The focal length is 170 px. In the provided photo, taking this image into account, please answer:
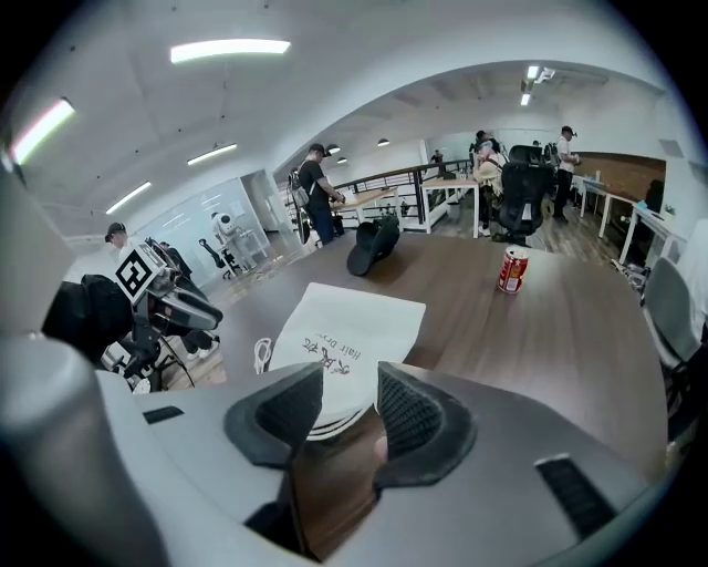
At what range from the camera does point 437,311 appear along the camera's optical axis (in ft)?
1.047

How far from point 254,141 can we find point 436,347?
6251 millimetres

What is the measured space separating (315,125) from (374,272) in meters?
3.708

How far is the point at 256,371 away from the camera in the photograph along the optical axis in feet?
1.018

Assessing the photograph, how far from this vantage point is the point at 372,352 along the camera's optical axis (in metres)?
0.270

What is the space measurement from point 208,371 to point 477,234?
11.720ft

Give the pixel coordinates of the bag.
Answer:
(342, 328)

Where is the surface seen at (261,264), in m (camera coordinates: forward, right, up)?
(3.562, -2.074, 0.380)

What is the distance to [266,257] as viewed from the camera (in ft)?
12.678

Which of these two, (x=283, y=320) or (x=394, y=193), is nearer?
(x=283, y=320)

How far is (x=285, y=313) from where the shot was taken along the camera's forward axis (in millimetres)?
456

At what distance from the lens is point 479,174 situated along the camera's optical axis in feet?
4.584

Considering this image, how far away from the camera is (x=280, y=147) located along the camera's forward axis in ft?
11.652

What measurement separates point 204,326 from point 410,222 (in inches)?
118.96

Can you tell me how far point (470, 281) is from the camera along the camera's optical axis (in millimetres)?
355

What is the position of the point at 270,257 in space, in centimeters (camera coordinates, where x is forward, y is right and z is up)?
(375.3, -194.9, 55.5)

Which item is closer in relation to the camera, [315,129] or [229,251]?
[315,129]

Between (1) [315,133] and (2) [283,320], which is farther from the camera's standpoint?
(1) [315,133]
